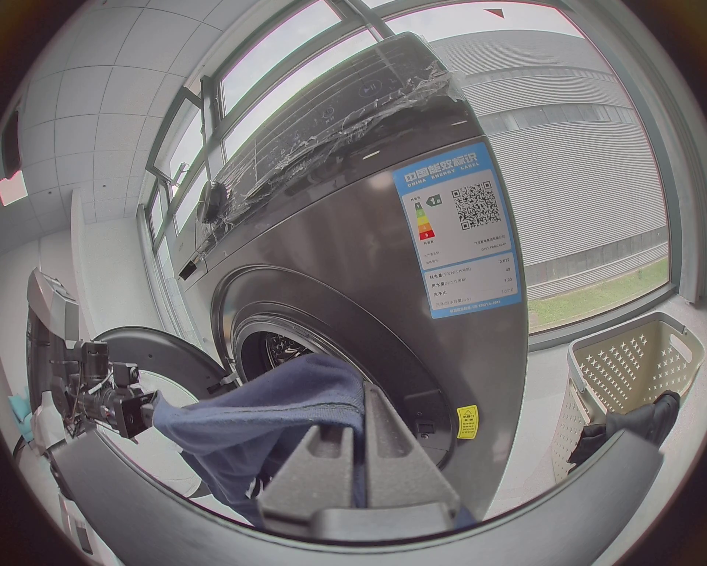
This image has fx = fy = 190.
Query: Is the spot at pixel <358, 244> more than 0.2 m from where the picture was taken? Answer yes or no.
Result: No
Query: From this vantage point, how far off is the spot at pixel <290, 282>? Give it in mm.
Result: I'd estimate 195 mm.
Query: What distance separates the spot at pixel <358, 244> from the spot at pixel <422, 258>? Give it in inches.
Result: Roughly 1.9 in in a straight line.
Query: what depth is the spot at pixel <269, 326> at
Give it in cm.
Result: About 23.5 cm from the camera.
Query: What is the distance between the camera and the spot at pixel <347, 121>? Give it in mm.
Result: 113 mm from the camera.
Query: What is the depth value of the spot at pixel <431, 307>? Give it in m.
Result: Close to 0.136 m.
